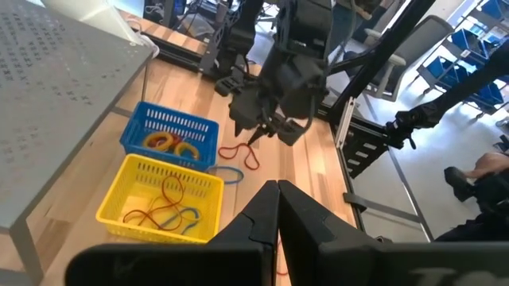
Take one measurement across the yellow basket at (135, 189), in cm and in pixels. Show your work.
Actual size ~ 15.2 cm
Opposite edges: (109, 190), (219, 219)
Apparent size = sqrt((219 - 109)**2 + (219 - 190)**2) = 114 px
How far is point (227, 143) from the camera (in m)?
0.568
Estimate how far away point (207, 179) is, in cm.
41.7
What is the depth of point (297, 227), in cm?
7.4
